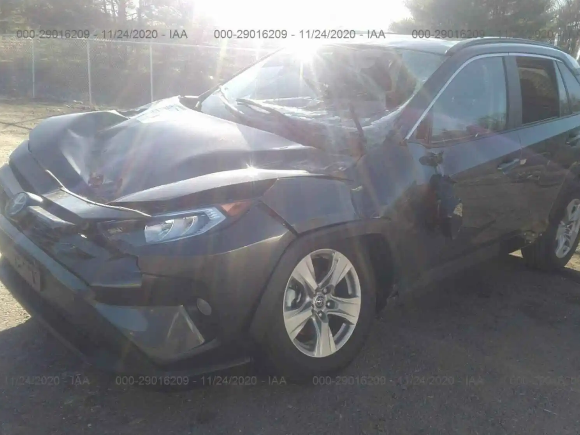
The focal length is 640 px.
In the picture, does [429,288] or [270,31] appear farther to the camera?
[270,31]

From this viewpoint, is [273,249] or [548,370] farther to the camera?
[548,370]

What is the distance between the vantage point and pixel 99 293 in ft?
8.85

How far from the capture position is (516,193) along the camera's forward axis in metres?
4.36

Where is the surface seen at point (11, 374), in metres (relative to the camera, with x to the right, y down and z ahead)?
(-1.40, 0.79, 3.24)

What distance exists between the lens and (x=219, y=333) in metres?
2.76

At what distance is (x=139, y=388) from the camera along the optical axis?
3003 millimetres

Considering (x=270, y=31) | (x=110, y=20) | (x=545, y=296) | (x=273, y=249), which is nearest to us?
(x=273, y=249)

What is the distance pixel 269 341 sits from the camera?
2931mm

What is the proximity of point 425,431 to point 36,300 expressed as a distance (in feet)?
6.40

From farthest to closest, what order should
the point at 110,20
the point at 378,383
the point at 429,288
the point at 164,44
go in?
the point at 110,20
the point at 164,44
the point at 429,288
the point at 378,383

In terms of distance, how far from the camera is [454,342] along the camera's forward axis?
3943 mm

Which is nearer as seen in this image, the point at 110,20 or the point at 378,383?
the point at 378,383

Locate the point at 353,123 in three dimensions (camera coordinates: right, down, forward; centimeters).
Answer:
(36, -54, 367)

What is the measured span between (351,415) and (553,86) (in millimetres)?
3281

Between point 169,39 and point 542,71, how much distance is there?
24.3 meters

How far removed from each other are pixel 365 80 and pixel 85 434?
2.66 m

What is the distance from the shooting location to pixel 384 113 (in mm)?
3766

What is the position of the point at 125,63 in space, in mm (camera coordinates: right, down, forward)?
(-4641, -4332, 18316)

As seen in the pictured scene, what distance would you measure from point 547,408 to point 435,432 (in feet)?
2.33

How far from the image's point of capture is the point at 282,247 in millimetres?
2872

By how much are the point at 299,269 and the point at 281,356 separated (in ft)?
1.38

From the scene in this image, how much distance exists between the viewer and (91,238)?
2799mm
